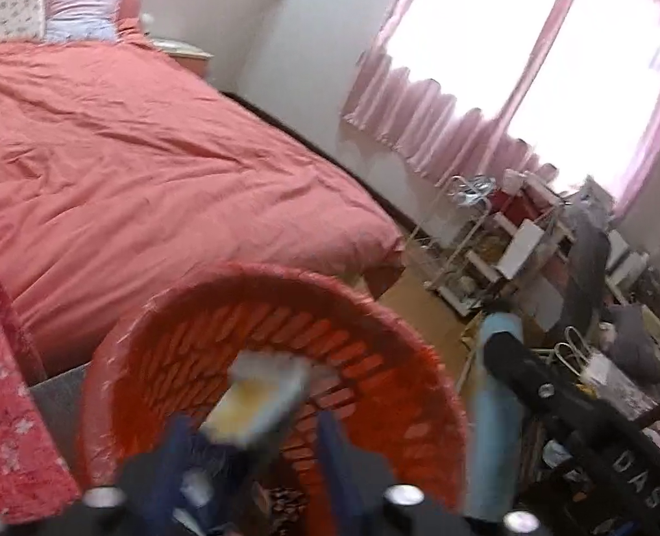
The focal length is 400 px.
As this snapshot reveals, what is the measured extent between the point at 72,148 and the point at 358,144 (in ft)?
6.38

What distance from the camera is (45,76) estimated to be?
39.67 inches

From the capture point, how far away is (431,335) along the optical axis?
1.66 meters

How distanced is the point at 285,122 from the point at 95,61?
62.20 inches

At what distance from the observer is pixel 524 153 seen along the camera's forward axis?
185.2cm

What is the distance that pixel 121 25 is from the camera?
1.62 meters

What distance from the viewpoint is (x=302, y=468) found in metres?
0.40

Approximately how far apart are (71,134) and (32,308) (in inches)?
22.47

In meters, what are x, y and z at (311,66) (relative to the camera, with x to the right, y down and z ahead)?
(-0.072, -1.369, 2.477)

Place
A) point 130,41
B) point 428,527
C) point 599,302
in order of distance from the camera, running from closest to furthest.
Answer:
point 428,527
point 599,302
point 130,41

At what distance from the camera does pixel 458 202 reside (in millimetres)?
1834

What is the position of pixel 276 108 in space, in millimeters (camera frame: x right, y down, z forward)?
(-342, -1155, 2705)

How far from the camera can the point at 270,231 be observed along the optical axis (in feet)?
2.58

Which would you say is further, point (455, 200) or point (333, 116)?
point (333, 116)

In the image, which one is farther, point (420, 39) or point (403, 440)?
point (420, 39)

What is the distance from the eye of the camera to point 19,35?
3.724 ft

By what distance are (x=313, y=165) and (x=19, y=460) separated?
3.690 ft

